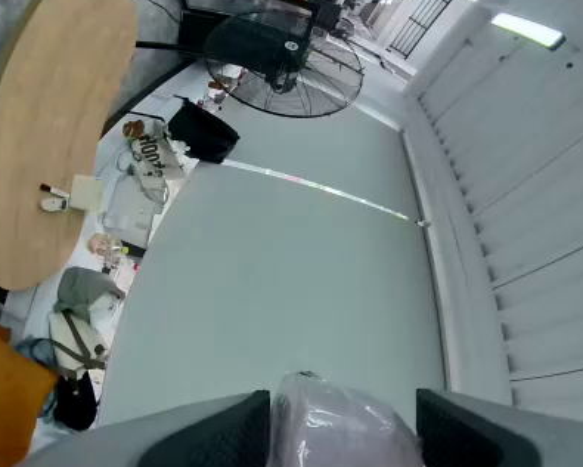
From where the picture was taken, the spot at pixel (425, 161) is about 2.32 meters away.
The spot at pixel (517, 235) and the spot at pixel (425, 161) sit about 1.41 meters from each other.
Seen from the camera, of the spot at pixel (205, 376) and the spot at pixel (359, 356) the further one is the spot at pixel (359, 356).
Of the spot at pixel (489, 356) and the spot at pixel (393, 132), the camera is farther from the spot at pixel (393, 132).
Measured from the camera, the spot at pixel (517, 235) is 1.21 meters away.
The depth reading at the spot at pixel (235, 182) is 1.63 meters.
